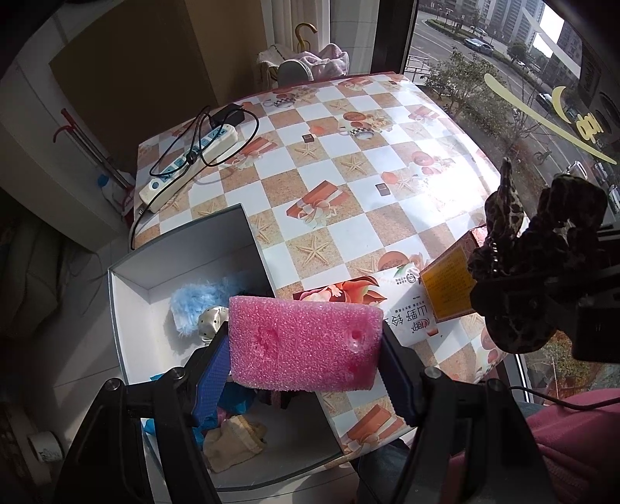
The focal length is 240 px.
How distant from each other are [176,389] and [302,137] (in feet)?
1.505

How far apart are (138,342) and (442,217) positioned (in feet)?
1.646

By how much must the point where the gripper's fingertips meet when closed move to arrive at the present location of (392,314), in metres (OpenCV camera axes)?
(0.096, 0.019, 0.110)

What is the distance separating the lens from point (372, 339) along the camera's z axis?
0.334 feet

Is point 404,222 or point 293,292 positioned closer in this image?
point 293,292

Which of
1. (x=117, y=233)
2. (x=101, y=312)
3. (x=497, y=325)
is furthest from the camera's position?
(x=117, y=233)

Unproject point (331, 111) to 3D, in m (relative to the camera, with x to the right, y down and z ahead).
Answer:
(0.061, -0.344, 0.454)

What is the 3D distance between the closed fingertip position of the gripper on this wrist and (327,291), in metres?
0.128

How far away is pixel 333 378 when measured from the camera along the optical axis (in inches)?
3.91

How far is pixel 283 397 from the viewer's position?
0.230m

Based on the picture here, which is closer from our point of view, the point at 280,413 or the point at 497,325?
the point at 497,325

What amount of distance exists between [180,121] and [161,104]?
12.4cm

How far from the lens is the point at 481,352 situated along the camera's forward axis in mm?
268

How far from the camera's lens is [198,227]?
0.855 ft

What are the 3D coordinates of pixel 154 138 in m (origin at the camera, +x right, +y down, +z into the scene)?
(-0.375, -0.316, 0.452)

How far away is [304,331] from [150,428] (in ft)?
0.795

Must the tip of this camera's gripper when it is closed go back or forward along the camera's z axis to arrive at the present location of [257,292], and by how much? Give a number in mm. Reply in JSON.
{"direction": "forward", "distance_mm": 146}

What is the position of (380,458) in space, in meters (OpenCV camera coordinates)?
(0.141, 0.356, 0.311)

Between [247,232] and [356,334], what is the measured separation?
245mm

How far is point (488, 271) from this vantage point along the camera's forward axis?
94 mm

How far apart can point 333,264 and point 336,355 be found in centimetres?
23.7

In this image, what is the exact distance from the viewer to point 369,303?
246 millimetres

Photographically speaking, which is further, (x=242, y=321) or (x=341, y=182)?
(x=341, y=182)

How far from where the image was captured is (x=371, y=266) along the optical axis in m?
0.329

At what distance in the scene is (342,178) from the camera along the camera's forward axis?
0.384m

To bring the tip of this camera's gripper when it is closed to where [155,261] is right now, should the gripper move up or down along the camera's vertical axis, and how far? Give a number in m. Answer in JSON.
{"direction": "up", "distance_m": 0.038}

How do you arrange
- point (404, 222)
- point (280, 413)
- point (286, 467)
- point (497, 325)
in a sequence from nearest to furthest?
point (497, 325)
point (286, 467)
point (280, 413)
point (404, 222)
